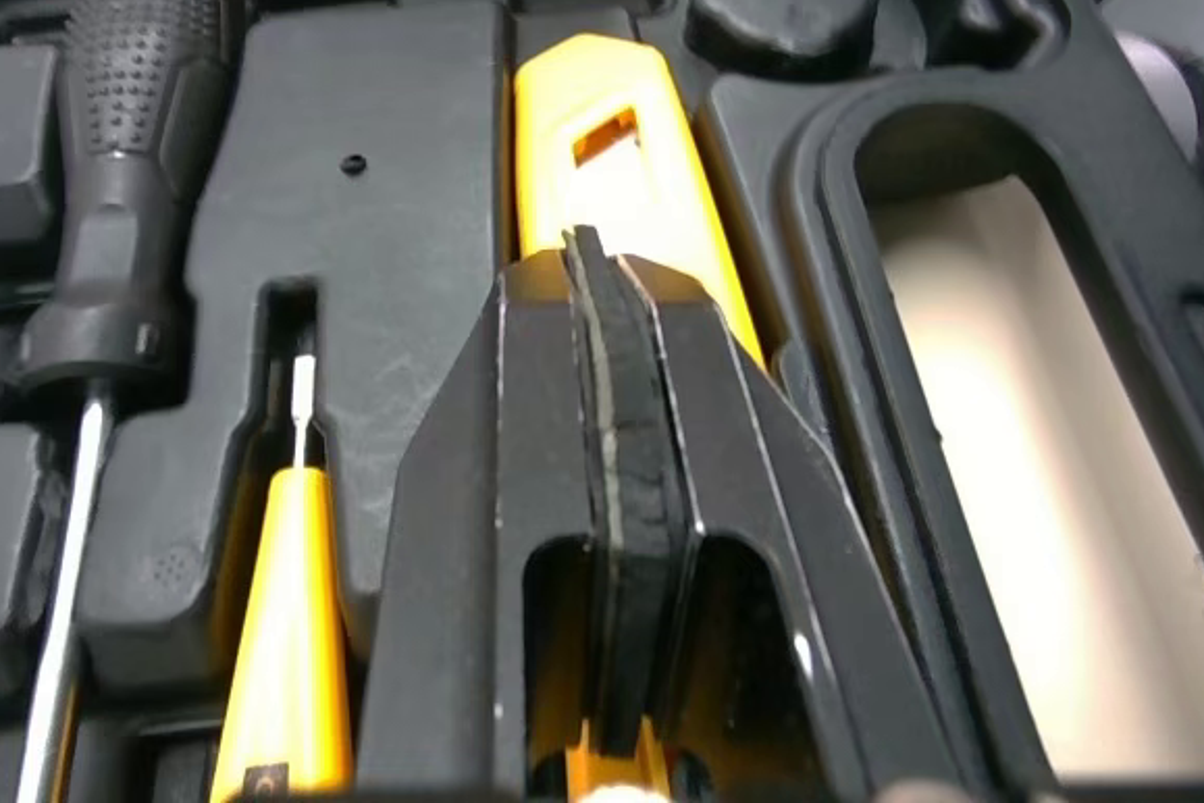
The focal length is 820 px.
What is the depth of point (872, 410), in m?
0.089
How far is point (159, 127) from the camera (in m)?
0.115
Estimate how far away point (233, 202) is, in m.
0.111
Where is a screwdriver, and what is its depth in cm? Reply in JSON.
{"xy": [156, 28], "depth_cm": 12.0}
